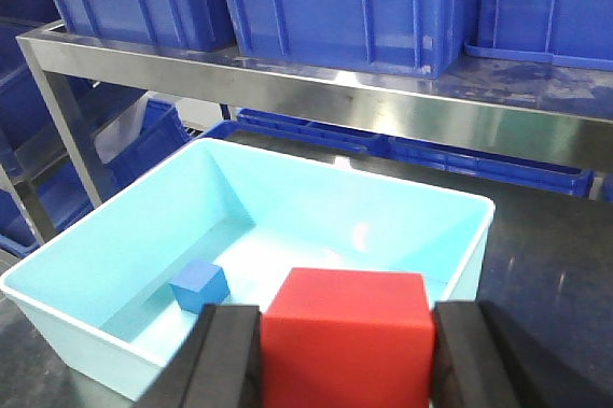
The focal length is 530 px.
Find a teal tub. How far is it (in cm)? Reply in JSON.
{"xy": [254, 211], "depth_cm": 56.7}
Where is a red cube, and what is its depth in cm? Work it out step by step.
Location: (348, 334)
Endpoints: (264, 368), (430, 368)
Size in pixels = 430 - 264 = 166 px
True size: about 3.2 cm
Distance = focal length * true size / size in pixels = 530 * 3.2 / 166 = 10.2 cm
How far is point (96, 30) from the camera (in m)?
0.886
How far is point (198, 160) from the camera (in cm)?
54.0
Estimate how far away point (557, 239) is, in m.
0.531
